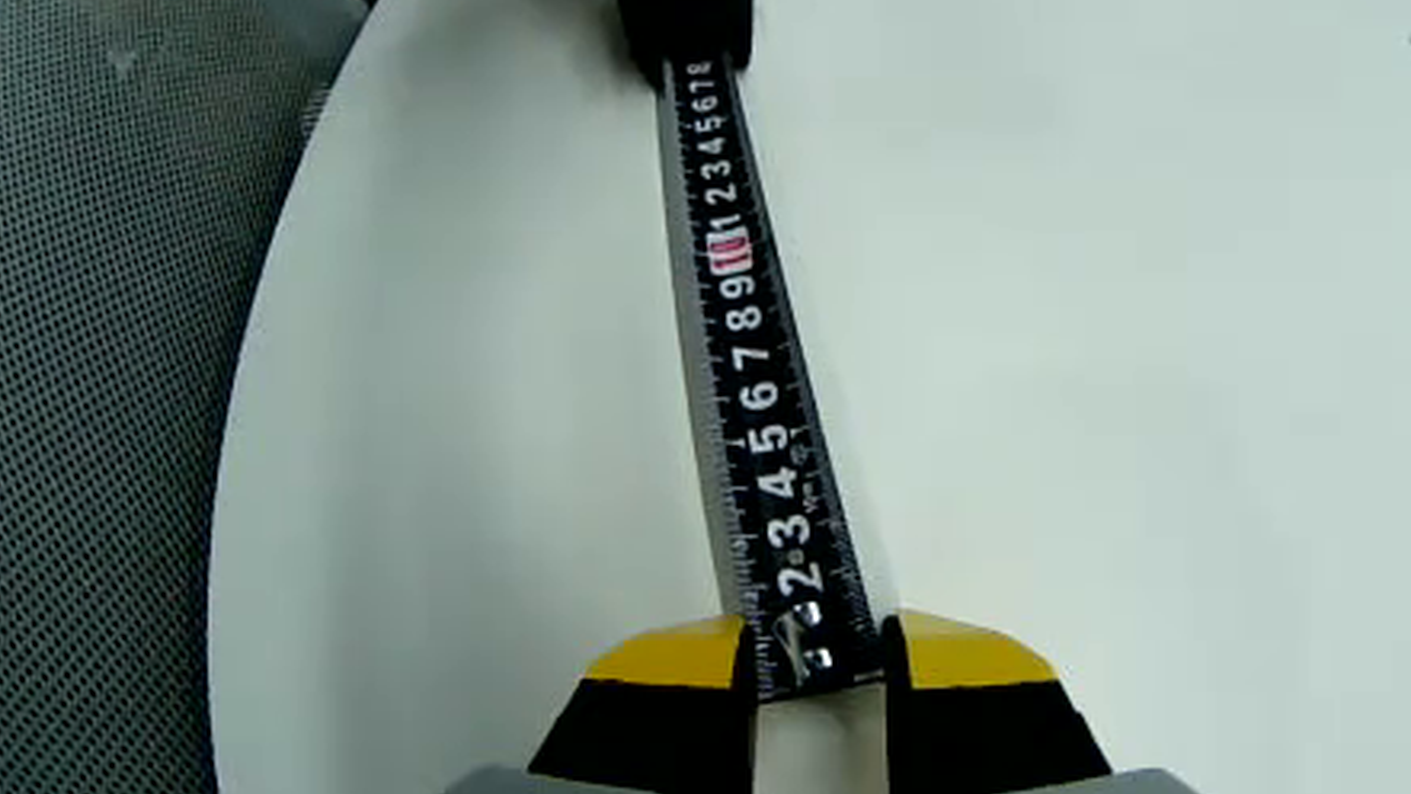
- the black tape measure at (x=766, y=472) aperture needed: 2.7 cm
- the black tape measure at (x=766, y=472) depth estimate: 13.4 cm
